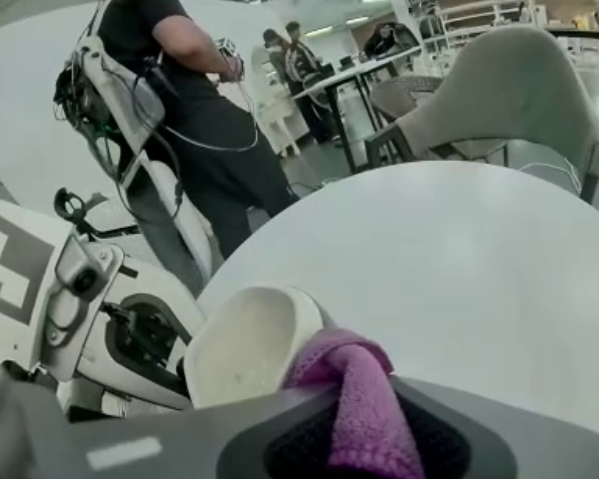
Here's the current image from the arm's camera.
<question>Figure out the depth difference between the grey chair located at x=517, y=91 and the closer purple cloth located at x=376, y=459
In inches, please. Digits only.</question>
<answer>11.6</answer>
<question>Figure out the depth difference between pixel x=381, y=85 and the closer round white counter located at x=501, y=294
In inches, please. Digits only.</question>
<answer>30.4</answer>
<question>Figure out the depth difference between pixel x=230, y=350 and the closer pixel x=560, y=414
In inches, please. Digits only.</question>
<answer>4.0</answer>
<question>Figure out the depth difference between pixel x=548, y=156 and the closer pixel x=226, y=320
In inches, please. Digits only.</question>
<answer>30.7</answer>
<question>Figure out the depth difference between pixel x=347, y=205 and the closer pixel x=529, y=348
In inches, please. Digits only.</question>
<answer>8.3</answer>
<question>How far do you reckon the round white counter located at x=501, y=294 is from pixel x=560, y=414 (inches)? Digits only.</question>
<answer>3.4</answer>
